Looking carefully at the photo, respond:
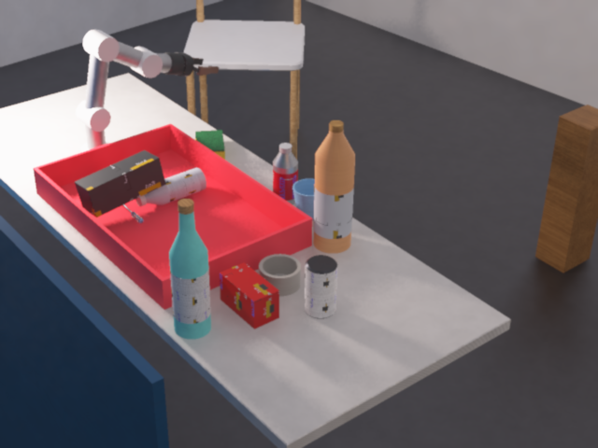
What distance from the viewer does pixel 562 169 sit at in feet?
10.242

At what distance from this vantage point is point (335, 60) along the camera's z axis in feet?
15.551

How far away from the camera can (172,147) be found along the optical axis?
2666 mm

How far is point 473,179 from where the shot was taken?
3789mm

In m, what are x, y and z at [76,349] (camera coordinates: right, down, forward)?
(-0.379, 0.214, 1.683)

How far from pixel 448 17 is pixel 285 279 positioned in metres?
2.952

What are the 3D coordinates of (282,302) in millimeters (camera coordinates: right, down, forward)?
(-35, 168, 2109)

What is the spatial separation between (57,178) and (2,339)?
0.565 meters

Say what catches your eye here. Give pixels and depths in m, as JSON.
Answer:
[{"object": "can", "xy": [320, 287], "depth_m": 2.015}, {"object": "box", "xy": [249, 295], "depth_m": 2.009}]

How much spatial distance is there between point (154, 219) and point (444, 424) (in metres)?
0.967

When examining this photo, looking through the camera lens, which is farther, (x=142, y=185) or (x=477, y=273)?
(x=477, y=273)

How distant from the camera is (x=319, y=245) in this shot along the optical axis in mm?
2271

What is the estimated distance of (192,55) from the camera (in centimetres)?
360.4

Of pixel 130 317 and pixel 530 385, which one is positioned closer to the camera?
pixel 530 385

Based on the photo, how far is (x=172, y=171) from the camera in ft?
8.446

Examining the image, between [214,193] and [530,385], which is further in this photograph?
[530,385]

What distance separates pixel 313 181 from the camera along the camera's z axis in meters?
2.401

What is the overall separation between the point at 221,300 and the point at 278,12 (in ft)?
11.192
